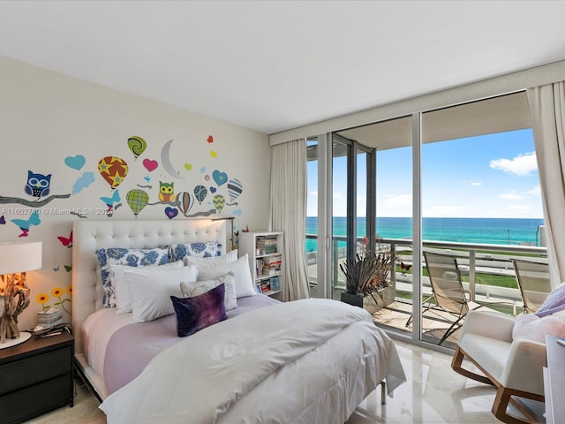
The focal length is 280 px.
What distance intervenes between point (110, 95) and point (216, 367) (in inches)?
107

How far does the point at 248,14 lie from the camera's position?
1.75m

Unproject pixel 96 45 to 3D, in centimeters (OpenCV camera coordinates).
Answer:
(-135, -121, 207)

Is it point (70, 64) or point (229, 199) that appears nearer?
point (70, 64)

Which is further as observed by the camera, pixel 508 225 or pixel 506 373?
pixel 508 225

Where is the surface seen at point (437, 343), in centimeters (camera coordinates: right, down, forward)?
(164, 139, 301)

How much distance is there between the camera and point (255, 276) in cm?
376

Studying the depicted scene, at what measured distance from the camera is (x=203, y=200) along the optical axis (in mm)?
3514

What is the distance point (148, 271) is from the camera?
2.28 meters

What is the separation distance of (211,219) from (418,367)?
105 inches

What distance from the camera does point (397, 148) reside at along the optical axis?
3.41m

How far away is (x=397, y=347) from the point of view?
3.00 meters

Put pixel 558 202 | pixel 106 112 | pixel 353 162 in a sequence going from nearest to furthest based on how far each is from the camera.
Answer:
pixel 558 202
pixel 106 112
pixel 353 162

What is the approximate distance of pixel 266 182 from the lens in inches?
172

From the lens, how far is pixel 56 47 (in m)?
2.09

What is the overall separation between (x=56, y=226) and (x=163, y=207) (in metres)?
0.96

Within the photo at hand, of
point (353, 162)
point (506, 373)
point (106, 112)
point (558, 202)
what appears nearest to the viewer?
point (506, 373)

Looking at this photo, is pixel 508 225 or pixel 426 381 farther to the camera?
pixel 508 225

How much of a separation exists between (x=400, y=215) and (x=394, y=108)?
122cm

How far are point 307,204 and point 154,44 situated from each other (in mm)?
2583

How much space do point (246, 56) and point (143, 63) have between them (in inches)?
33.6

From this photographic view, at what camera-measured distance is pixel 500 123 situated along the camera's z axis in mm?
2957

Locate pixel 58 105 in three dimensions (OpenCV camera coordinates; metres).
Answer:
(-1.93, -0.92, 2.45)
